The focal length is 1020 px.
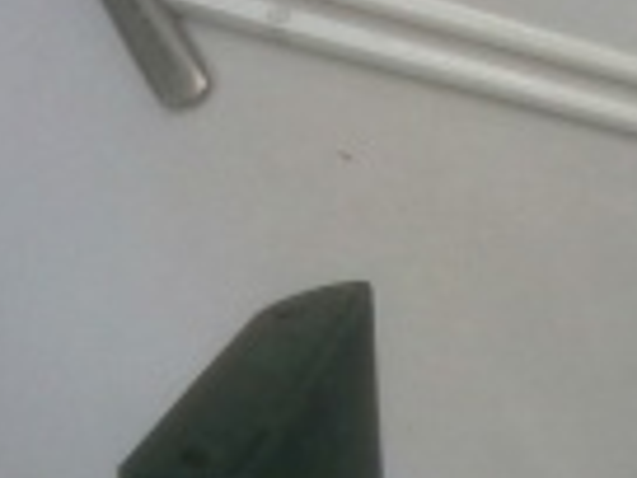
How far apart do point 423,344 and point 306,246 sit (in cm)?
3.6

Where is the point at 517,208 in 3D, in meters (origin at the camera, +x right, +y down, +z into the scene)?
(0.043, -0.007, 0.221)

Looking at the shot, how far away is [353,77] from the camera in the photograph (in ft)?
0.82

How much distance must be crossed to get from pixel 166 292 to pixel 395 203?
0.05 metres

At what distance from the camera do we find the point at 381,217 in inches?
9.00

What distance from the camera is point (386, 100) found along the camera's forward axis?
0.24 metres

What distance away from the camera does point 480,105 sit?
0.775 feet

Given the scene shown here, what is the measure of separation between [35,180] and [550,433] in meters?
0.13

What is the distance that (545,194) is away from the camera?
0.724 ft

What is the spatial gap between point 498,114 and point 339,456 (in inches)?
6.23

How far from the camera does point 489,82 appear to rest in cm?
23.7

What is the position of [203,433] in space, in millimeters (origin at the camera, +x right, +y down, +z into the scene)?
(-8, 14, 77)

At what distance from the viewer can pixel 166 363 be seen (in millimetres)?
225

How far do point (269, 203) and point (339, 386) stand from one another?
151mm

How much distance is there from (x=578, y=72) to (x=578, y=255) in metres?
0.05

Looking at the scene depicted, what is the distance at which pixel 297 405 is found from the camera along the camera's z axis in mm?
80

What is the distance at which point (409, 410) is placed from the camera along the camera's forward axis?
20.6cm

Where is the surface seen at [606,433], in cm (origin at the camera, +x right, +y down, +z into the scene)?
(5.6, 3.8, 19.2)
